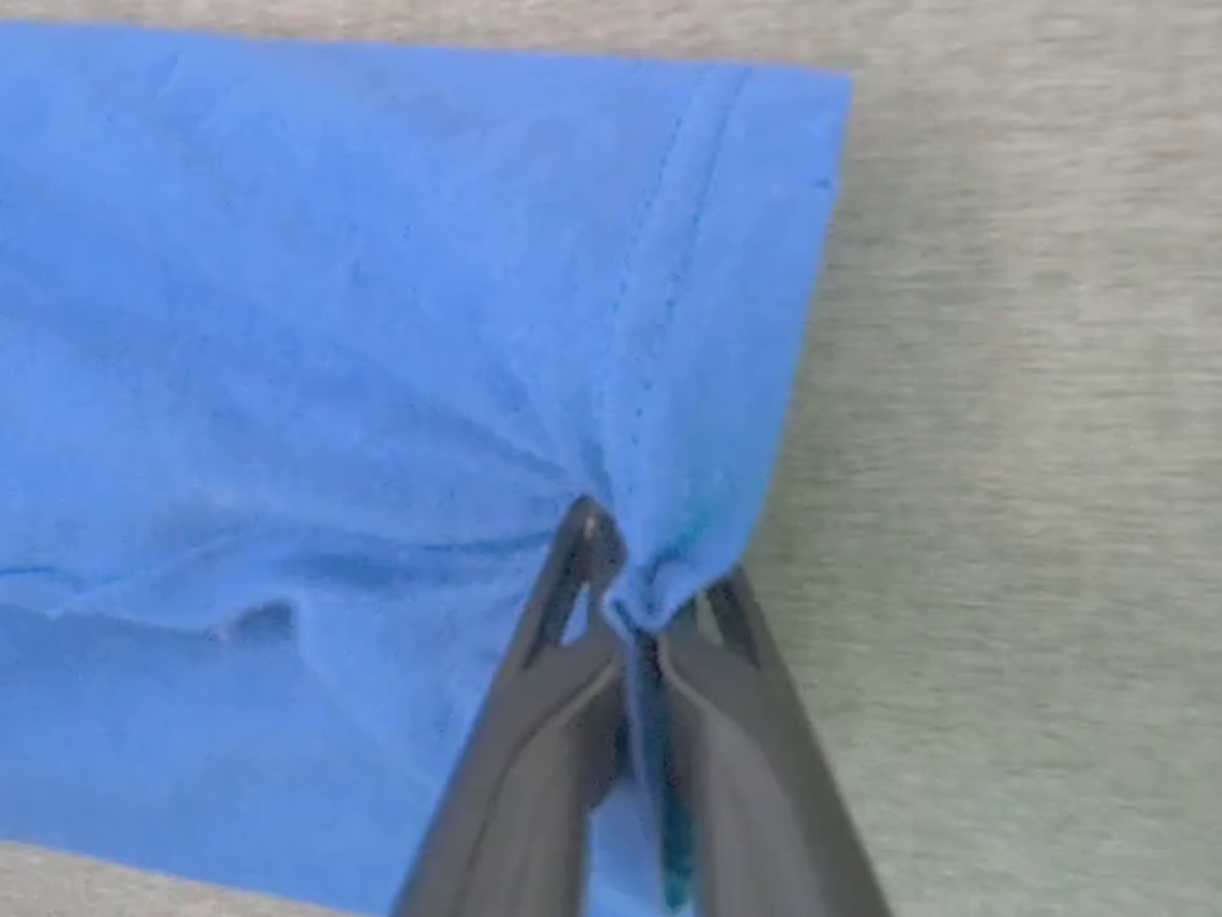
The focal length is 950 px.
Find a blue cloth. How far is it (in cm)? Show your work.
Pixel: (35, 375)
Edges: (84, 853), (133, 30)
Size in pixels = √((133 - 84)² + (853 - 30)²) = 824 px
Physical size ≈ 12.9 cm
Distance = focal length · physical size / size in pixels = 950 · 12.9 / 824 = 14.9 cm
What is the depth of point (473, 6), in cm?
13.6
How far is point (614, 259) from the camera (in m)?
0.11
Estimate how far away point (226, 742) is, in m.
0.14
